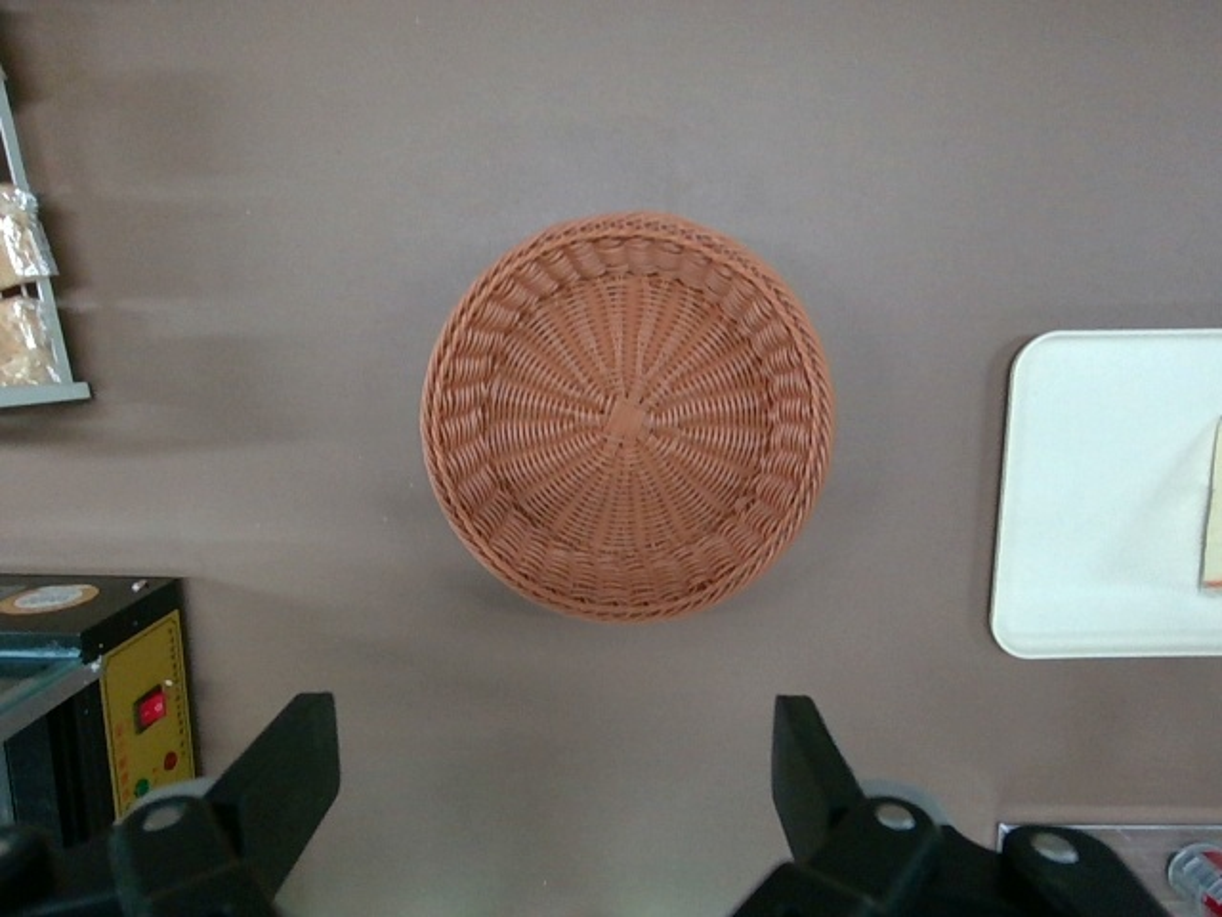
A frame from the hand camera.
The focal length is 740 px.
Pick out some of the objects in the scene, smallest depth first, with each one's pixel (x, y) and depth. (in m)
1. black and yellow machine: [96, 711], 0.501 m
2. gray metal rack: [42, 289], 0.544 m
3. plastic wrapped food package: [27, 354], 0.548 m
4. round wicker basket: [627, 417], 0.567 m
5. white rectangular tray: [1106, 490], 0.586 m

